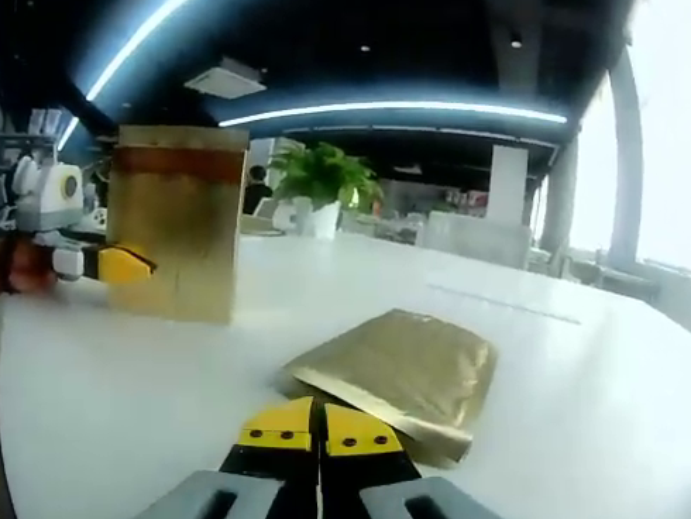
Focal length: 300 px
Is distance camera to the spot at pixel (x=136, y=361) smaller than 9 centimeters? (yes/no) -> No.
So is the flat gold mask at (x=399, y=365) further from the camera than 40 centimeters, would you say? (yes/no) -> No.
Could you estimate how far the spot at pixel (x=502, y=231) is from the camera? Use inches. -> 43 inches.
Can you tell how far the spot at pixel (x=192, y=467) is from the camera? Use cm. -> 10 centimeters.
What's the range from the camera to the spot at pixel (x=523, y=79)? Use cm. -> 258 centimeters.
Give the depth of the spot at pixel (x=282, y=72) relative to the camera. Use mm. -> 3382 millimeters.
